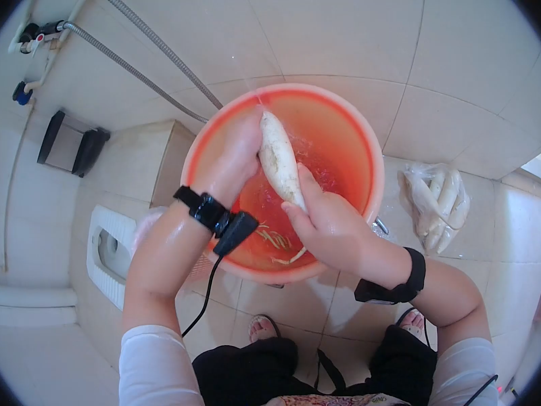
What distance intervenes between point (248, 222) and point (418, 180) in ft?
1.588

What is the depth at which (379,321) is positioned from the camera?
0.491 meters

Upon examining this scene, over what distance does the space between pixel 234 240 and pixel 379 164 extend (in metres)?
0.231

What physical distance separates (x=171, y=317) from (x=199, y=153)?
28.6 centimetres

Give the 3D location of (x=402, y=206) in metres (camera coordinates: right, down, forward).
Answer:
(0.420, 0.012, 0.561)

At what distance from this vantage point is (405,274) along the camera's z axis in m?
0.183

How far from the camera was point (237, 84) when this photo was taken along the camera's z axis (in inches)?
14.81

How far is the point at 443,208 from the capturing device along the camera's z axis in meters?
0.431

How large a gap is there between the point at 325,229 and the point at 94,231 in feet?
3.417

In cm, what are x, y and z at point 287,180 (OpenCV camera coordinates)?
(2.0, -2.7, 25.4)

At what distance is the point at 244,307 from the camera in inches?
25.03

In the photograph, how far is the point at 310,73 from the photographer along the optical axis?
340 mm

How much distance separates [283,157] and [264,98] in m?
0.176

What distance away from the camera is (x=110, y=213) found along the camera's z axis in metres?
0.666

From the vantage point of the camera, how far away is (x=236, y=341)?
2.067 feet

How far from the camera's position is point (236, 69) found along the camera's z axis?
0.359m

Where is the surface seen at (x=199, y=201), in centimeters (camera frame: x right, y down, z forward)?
(-8.8, -0.1, 24.8)
